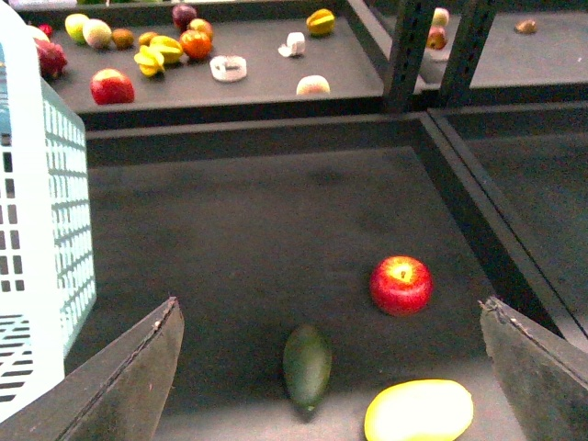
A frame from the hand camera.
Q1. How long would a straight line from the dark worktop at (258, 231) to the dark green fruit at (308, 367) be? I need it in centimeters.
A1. 26.4 centimeters

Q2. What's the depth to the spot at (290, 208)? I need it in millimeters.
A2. 649 millimeters

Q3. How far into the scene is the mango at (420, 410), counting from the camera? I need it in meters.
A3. 0.378 meters

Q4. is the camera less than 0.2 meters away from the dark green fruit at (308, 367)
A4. No

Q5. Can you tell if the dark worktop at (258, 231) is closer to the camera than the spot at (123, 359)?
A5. No

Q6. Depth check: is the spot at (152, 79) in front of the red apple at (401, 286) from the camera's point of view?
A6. No

